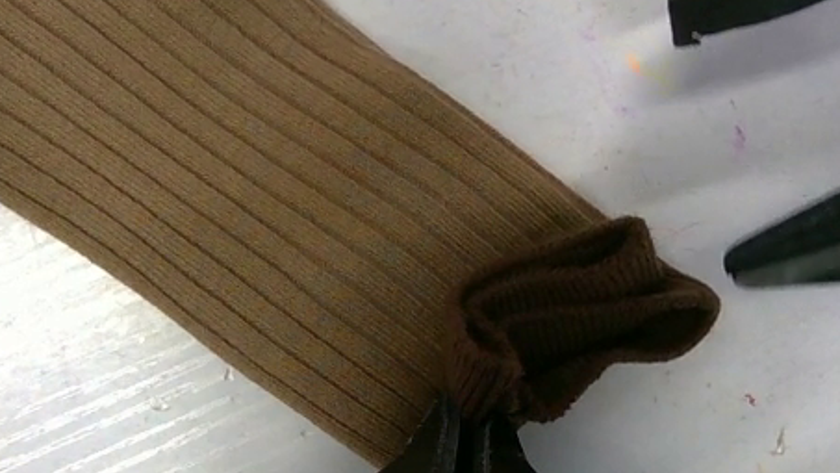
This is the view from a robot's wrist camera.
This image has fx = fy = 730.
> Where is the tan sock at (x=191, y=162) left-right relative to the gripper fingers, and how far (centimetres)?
left: 5.8
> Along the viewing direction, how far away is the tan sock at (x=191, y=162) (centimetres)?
14.6
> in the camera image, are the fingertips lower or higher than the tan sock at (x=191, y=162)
lower
